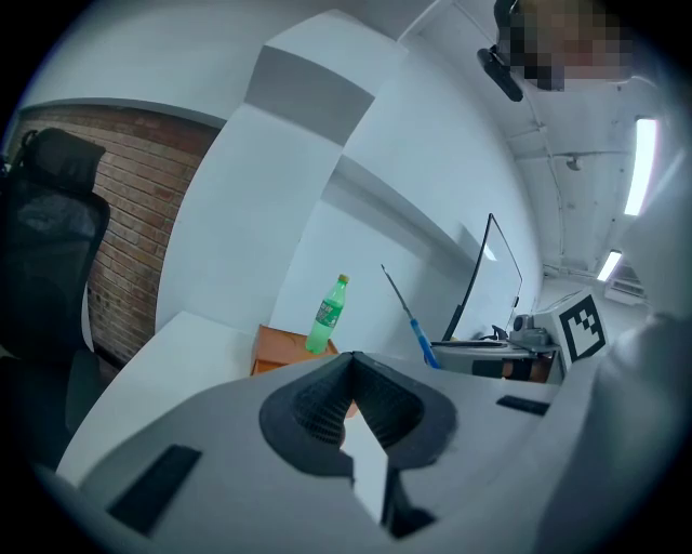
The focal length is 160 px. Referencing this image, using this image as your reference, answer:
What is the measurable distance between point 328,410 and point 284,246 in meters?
0.487

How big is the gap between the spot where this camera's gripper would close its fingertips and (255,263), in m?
0.474

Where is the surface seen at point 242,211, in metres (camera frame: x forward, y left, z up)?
(0.429, 0.320, 0.190)

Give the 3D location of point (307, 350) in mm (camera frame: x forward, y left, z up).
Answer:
(440, 116, -220)

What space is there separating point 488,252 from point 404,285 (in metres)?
0.547

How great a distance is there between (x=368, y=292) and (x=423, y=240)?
0.471 m

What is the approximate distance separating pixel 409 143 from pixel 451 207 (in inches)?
16.35

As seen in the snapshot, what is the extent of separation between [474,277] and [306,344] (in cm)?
89.0

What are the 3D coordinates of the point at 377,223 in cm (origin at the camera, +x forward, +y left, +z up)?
(80.1, -15.2, 25.7)

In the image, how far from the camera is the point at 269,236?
1.549ft

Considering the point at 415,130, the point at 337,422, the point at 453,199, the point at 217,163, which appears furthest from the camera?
the point at 453,199

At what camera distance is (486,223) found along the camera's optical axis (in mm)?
981

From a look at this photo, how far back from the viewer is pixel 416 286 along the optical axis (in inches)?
38.73

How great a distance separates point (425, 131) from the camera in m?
0.654

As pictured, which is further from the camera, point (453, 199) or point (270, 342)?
point (453, 199)

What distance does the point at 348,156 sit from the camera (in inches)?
21.14

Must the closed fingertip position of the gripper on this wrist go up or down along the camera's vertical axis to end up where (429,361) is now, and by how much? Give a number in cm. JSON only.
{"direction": "down", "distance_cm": 3.3}

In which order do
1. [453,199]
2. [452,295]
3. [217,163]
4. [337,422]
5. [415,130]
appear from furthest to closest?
1. [452,295]
2. [453,199]
3. [415,130]
4. [217,163]
5. [337,422]

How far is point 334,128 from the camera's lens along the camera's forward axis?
17.44 inches

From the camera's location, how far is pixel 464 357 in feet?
0.419

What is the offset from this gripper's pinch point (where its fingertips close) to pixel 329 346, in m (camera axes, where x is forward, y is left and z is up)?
(0.403, 0.070, -0.188)

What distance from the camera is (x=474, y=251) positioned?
0.945m

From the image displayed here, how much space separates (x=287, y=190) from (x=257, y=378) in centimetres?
52.7

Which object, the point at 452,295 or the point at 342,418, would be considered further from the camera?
the point at 452,295

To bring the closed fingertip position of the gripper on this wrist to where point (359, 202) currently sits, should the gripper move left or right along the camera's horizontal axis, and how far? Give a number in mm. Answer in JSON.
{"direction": "right", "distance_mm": 48}

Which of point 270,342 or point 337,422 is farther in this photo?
point 270,342

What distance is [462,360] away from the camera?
5.05 inches
